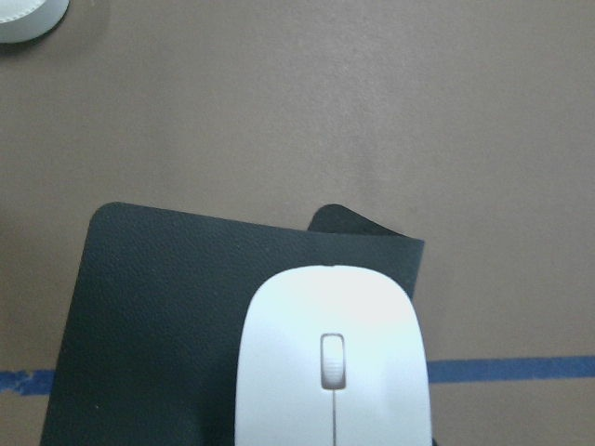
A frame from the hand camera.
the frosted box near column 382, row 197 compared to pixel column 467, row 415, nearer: Frosted box not found.
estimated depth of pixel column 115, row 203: 7 in.
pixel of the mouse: column 331, row 362
